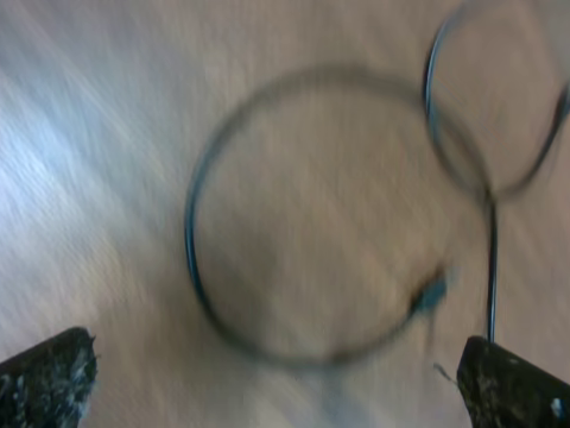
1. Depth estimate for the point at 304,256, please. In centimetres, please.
The scene depth at the point at 304,256 is 18.7cm.
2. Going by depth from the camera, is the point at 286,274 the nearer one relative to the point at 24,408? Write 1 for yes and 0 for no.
0
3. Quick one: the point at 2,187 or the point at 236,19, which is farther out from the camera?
Looking at the point at 236,19 and the point at 2,187, the one further back is the point at 236,19.
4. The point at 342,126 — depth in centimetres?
The scene depth at the point at 342,126 is 20.0cm.
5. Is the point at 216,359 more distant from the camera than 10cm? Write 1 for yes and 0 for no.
1
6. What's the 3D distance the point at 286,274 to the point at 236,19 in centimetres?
The distance separating the point at 286,274 and the point at 236,19 is roughly 12.2cm.
